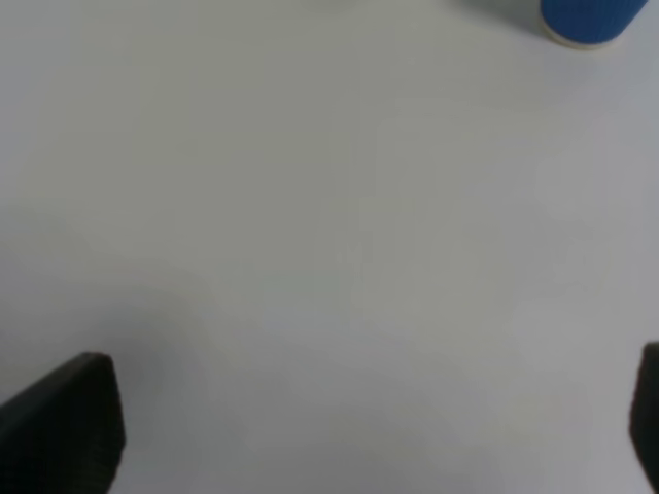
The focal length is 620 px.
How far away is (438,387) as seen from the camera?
29.3cm

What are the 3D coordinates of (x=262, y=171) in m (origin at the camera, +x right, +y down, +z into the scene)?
(-0.037, -0.040, 0.346)

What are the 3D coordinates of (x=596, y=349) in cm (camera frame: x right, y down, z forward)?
(12.8, 5.1, 30.2)

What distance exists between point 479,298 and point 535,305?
2.8 centimetres

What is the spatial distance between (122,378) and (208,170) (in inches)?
4.69

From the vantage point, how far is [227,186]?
34.2 centimetres

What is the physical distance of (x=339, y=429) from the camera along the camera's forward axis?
285 millimetres

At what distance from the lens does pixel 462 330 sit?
306 mm

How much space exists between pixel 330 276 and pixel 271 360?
0.171 feet

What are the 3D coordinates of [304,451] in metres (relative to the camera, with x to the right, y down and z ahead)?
(-0.011, 0.093, 0.281)

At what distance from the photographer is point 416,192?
1.117 ft

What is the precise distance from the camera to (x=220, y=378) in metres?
0.29

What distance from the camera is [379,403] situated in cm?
29.0

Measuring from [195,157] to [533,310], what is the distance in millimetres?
197

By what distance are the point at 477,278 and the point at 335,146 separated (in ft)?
0.35

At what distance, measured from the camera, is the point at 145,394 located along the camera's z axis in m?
0.29

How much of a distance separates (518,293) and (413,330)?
0.187 ft

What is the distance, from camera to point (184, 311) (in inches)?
12.22
